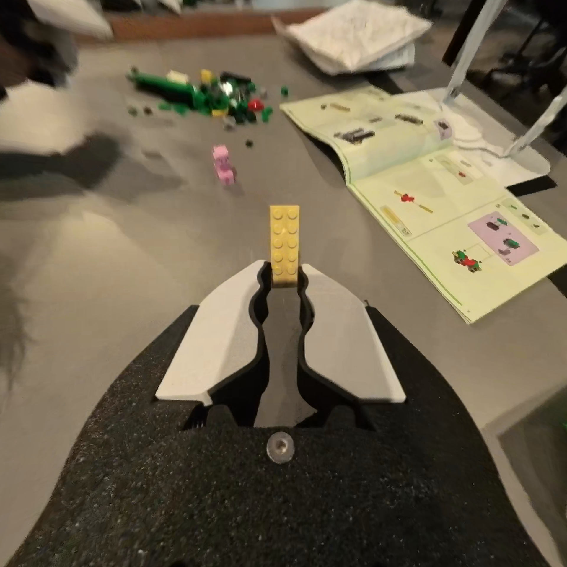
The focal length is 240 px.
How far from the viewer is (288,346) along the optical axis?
0.200m

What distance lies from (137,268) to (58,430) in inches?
5.22

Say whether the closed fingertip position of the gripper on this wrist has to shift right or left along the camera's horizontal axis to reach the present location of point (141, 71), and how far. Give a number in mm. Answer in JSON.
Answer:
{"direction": "left", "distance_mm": 232}

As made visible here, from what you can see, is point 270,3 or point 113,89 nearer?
point 113,89

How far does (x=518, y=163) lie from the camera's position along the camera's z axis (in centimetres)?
32.5

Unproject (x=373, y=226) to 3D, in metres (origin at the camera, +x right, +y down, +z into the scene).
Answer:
(0.100, -0.064, 0.265)

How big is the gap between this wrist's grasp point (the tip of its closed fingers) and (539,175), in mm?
404

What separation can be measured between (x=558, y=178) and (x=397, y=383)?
18.01 inches

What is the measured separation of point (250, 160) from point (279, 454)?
1.054 feet

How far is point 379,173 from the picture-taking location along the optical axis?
0.300 metres

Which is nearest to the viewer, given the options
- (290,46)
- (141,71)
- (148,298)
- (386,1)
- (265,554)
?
(265,554)

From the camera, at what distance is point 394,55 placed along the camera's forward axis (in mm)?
415

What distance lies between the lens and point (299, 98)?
1.242 ft

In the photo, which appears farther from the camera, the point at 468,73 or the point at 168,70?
the point at 468,73

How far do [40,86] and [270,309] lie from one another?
1.616 ft

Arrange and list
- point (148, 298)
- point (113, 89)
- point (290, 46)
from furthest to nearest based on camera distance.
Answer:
point (290, 46), point (113, 89), point (148, 298)

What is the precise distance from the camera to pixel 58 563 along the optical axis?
36 millimetres

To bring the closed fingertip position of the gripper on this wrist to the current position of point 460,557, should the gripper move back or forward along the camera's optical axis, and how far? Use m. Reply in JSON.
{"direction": "back", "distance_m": 0.106}

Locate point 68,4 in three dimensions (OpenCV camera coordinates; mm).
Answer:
(-175, -227, 193)

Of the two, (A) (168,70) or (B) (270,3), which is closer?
(A) (168,70)

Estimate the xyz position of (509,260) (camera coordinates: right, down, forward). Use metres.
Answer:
(0.238, -0.024, 0.250)

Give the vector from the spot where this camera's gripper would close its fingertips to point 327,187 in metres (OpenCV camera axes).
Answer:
(0.053, -0.106, 0.146)

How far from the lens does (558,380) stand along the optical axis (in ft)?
0.655

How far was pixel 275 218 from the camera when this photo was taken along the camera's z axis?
13.1cm

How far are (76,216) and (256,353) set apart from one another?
28.7cm

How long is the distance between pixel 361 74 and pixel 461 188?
0.300 m

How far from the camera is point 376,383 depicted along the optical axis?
0.066 meters
